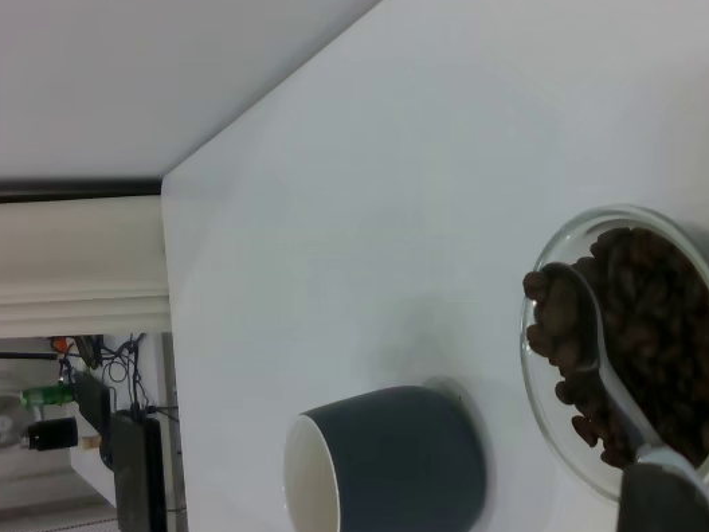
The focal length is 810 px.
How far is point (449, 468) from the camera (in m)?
0.420
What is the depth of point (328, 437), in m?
0.404
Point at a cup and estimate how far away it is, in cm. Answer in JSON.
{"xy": [383, 466], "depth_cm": 40.4}
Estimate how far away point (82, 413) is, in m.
2.281
